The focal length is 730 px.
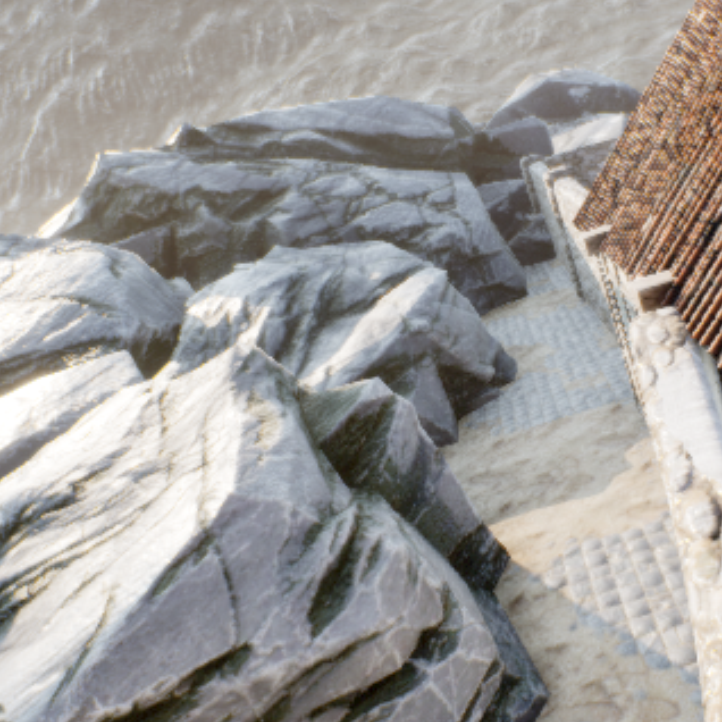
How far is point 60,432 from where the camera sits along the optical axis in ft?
32.9

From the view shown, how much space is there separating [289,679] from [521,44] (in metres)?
71.8

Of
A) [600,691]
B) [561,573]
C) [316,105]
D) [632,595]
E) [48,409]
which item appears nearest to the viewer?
[600,691]

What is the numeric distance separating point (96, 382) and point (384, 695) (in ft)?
23.2

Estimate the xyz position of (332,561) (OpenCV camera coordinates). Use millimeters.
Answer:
(-171, 1495, 5708)

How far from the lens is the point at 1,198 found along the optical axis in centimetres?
8064

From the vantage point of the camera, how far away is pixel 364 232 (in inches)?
772

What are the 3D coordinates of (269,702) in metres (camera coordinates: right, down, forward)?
(-0.58, 2.32, 5.33)

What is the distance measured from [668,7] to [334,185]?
58019mm

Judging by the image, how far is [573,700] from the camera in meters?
6.55

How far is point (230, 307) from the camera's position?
611 inches

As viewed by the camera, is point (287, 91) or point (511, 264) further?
point (287, 91)

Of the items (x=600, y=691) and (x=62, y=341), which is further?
(x=62, y=341)

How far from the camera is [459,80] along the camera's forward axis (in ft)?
208

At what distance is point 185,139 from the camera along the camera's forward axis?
77.3 ft

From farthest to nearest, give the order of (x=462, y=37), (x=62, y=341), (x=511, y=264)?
(x=462, y=37) > (x=511, y=264) > (x=62, y=341)

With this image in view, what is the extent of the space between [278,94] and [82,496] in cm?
7584

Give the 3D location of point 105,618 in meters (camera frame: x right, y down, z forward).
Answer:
(-1.72, 1.77, 5.56)

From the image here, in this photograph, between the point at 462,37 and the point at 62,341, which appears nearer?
the point at 62,341

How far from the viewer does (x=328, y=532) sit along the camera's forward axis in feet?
19.2

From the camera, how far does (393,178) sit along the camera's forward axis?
845 inches

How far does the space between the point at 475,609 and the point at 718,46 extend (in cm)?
696

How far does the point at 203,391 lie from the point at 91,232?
16.5 metres
